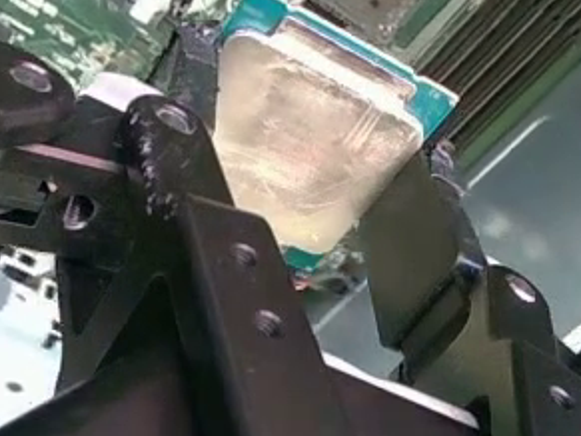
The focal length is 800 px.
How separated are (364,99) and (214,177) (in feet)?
0.16

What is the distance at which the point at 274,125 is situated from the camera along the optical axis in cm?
14.6

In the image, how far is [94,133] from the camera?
109 millimetres

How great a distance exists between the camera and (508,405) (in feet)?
0.31

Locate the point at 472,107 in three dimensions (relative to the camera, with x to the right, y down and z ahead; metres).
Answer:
(0.071, -0.044, 0.313)

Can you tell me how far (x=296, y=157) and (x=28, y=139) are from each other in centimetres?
6.3

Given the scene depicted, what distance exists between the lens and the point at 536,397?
93 mm

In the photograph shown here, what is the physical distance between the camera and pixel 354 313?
1.171 feet

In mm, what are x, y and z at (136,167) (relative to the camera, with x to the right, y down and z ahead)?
(-20, -7, 102)

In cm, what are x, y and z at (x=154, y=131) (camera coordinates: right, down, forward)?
(-1.8, -1.2, 10.6)

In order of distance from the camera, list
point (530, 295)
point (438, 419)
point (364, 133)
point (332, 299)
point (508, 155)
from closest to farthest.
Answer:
point (438, 419) → point (530, 295) → point (364, 133) → point (508, 155) → point (332, 299)

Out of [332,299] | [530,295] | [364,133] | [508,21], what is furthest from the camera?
[332,299]

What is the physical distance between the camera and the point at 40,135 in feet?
0.32

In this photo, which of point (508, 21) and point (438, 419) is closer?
point (438, 419)

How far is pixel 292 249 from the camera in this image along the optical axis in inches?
6.55

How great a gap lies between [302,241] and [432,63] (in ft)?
0.52

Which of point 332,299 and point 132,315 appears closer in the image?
point 132,315

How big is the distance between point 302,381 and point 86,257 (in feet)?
0.15

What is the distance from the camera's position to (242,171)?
0.15m

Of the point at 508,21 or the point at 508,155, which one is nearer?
the point at 508,21

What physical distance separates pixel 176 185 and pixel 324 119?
54 millimetres

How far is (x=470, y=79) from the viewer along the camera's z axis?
306 millimetres

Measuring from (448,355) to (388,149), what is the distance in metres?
0.05
